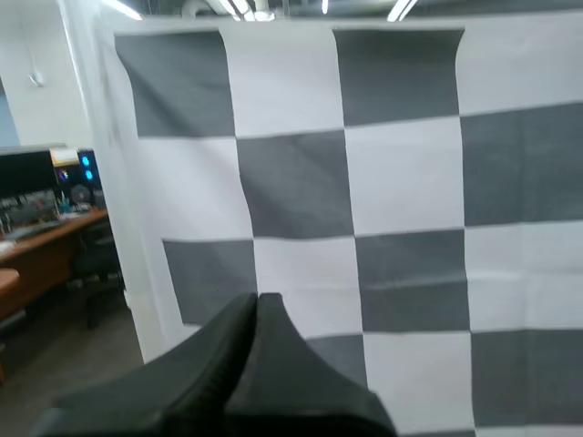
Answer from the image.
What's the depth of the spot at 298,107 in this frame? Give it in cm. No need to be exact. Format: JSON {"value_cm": 50}
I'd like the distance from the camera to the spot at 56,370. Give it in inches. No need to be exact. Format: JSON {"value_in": 87}
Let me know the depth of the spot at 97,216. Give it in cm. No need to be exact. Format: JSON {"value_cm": 314}
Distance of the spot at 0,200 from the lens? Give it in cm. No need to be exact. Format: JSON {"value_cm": 304}
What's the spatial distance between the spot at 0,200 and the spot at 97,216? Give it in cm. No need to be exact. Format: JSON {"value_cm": 81}
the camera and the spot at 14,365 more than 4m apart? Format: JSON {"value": false}
